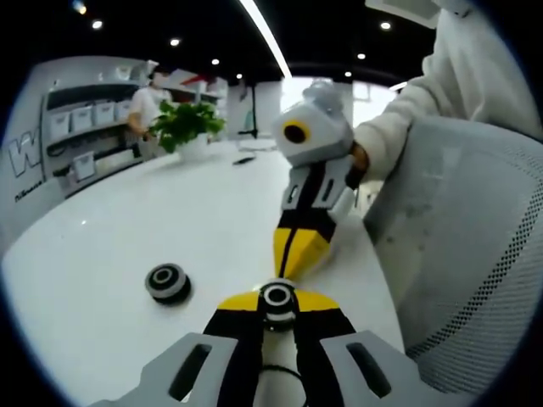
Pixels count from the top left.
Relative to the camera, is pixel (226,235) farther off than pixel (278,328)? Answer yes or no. Yes
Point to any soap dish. I can't see the soap dish here.
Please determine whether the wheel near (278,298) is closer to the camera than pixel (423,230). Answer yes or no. Yes
